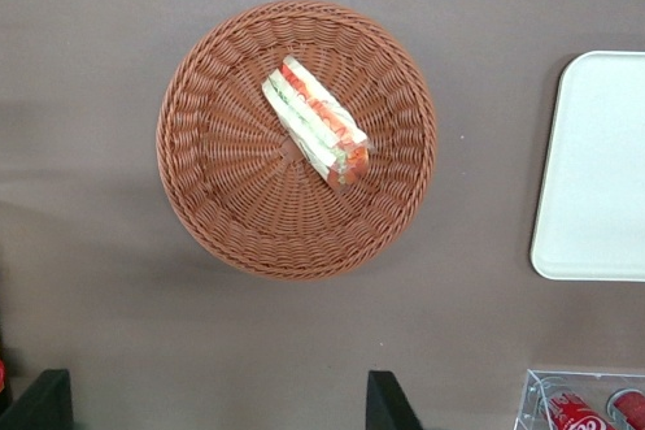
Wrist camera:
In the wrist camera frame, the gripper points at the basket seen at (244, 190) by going up.
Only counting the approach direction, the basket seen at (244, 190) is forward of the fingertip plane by 16.9 inches.
